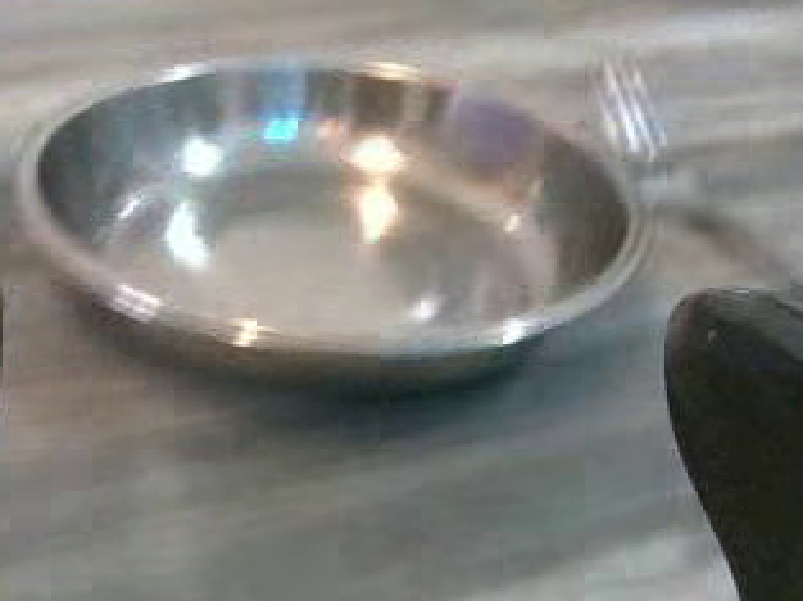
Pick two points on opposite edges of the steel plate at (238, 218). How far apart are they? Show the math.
Actual span ≈ 14.2 cm
Edge pixels: (19, 204), (641, 245)
Span in the image = √((641 − 19)² + (245 − 204)²) = 623 px
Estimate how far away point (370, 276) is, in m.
0.275
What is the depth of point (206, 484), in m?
0.211
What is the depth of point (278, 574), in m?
0.192
